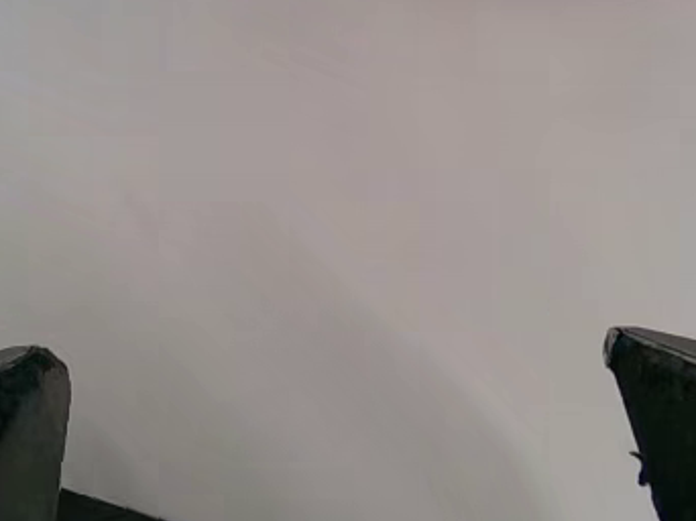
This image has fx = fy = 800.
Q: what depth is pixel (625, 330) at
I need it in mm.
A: 108 millimetres.
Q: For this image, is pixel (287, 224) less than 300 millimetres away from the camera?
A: Yes.
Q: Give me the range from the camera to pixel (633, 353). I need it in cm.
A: 10.0 centimetres.
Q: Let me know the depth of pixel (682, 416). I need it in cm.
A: 8.6 centimetres.
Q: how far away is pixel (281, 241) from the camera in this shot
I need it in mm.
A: 164 millimetres.
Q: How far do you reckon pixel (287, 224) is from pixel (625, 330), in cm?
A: 7.6 centimetres.
